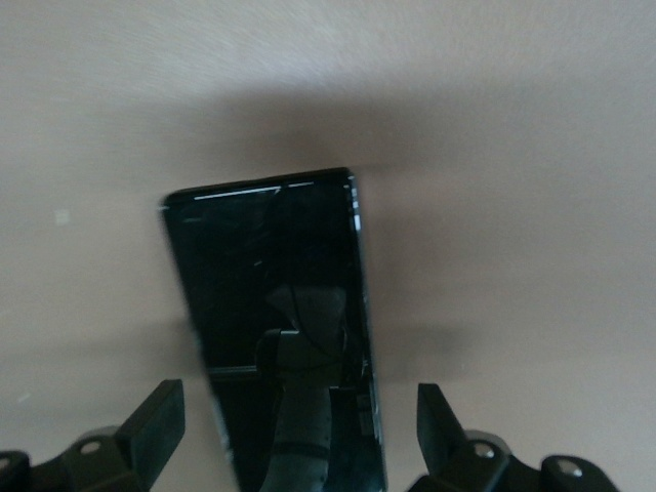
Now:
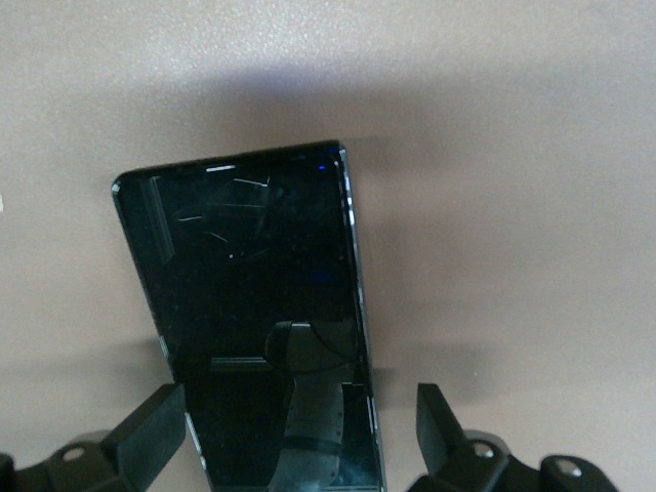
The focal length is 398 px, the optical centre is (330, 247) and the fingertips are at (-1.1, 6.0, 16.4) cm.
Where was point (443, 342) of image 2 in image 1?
[433, 324]
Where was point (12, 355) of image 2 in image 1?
[53, 335]
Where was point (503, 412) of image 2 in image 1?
[490, 388]
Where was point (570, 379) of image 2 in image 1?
[555, 357]
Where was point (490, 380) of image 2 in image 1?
[478, 359]
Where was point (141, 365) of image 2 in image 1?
[168, 343]
